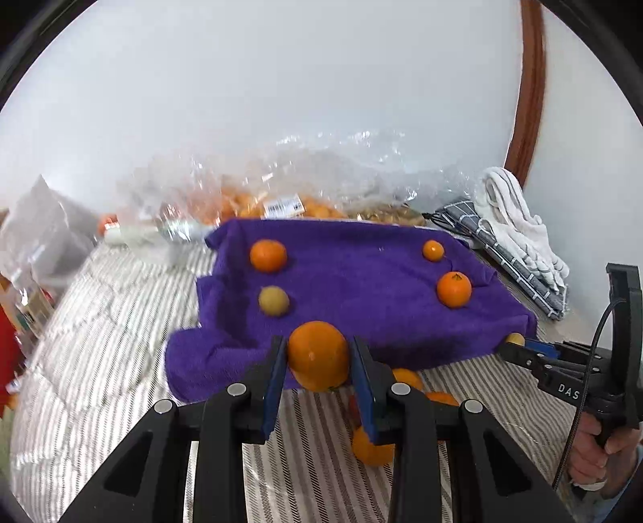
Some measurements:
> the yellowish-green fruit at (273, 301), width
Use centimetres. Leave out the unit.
2.7
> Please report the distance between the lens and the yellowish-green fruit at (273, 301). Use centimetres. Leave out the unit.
20.5
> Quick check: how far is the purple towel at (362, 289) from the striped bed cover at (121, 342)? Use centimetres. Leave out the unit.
25.2
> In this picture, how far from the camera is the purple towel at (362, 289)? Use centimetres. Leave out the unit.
26.6
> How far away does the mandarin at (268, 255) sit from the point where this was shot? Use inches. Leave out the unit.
10.0
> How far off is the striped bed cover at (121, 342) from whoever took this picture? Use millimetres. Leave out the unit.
167
